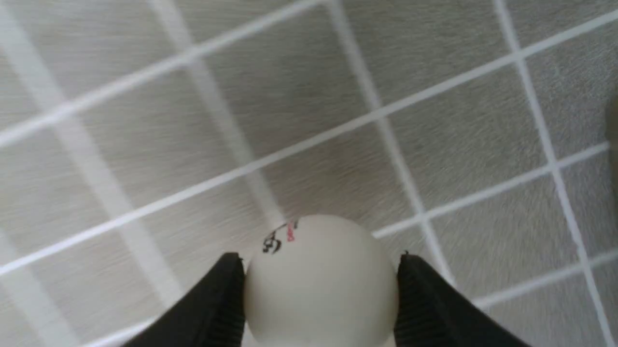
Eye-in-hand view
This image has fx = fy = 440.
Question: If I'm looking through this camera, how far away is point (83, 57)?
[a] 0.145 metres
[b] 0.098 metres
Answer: [a] 0.145 metres

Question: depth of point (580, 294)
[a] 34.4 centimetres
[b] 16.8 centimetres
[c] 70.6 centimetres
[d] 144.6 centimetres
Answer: [b] 16.8 centimetres

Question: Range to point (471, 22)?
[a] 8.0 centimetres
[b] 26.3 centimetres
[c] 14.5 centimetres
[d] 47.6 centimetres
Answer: [c] 14.5 centimetres

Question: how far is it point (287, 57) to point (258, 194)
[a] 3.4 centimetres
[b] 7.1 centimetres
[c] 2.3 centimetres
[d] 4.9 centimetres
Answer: [d] 4.9 centimetres

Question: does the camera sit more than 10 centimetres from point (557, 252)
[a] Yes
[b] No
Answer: [a] Yes

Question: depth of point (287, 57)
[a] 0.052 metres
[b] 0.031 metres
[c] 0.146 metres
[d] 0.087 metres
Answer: [c] 0.146 metres

